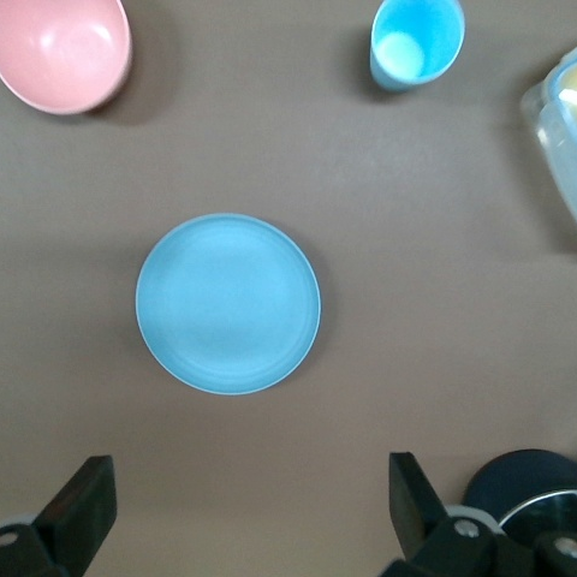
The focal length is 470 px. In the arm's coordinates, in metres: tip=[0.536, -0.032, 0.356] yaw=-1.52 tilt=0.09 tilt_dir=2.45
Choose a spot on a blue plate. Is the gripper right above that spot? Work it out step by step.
Blue plate: at (227, 303)
Where the gripper would land: (291, 285)
Error right in the image ≈ -0.071 m
Error up in the image ≈ -0.020 m
Image right, in the arm's axes = (cos(yaw), sin(yaw)) = (cos(-1.52), sin(-1.52)) = (0.051, -0.999)
Image up, in the arm's axes = (-sin(yaw), cos(yaw)) = (0.999, 0.051)
Move = error right × image right + error up × image up = -0.071 × (0.051, -0.999) + (-0.020) × (0.999, 0.051) = (-0.024, 0.070) m
Goal = tip + move = (0.536, -0.032) + (-0.024, 0.070) = (0.512, 0.038) m
Length of the move = √((-0.024)² + 0.070²) = 0.074 m
Lined up (within 0.02 m)? 0.074 ≥ 0.02, so no
